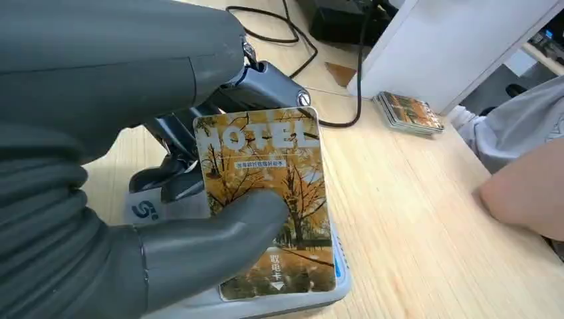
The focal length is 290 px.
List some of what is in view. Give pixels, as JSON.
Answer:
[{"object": "glossy printed hotel card", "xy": [307, 199]}]

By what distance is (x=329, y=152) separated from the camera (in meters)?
0.257

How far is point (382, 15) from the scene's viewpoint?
414 mm

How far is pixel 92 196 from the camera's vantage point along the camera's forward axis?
0.162 m

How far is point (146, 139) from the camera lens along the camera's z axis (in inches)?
7.89

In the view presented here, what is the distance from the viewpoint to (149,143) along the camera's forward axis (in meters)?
0.199

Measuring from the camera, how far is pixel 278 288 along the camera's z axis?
129mm

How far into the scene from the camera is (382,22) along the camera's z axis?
41.2 centimetres

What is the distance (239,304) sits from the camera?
125 millimetres
